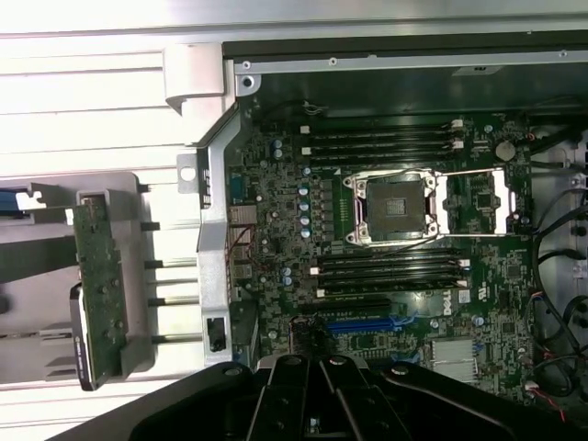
foreground pick, the spot at (x=530, y=172) vs the spot at (x=215, y=211): spot at (x=215, y=211)
viewer distance to the spot at (x=125, y=311) (cm): 35.6
the spot at (x=303, y=84) vs the spot at (x=563, y=220) closest: spot at (x=303, y=84)
